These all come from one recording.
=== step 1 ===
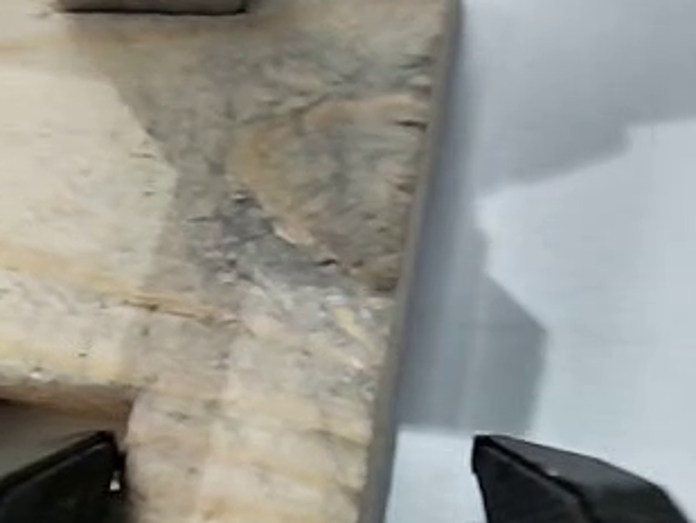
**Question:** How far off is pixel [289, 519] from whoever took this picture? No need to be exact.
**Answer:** 8 centimeters

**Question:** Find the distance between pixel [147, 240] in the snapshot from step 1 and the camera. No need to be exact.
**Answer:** 11 centimeters

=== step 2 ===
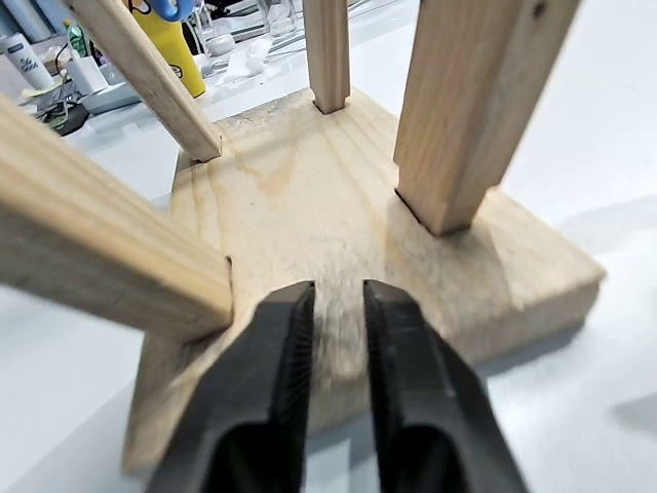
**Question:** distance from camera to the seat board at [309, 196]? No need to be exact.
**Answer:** 16 centimeters

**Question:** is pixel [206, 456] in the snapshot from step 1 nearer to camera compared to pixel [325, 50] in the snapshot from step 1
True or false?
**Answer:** true

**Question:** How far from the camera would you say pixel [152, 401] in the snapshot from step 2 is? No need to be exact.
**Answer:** 10 centimeters

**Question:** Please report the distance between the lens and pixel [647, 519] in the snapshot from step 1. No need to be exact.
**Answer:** 7 centimeters

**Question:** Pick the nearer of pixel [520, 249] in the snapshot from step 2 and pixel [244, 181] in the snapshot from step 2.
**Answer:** pixel [520, 249] in the snapshot from step 2

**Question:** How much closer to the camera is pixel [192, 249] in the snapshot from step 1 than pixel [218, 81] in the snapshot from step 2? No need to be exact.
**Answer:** 40 centimeters

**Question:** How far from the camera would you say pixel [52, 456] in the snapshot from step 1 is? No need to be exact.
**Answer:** 7 centimeters

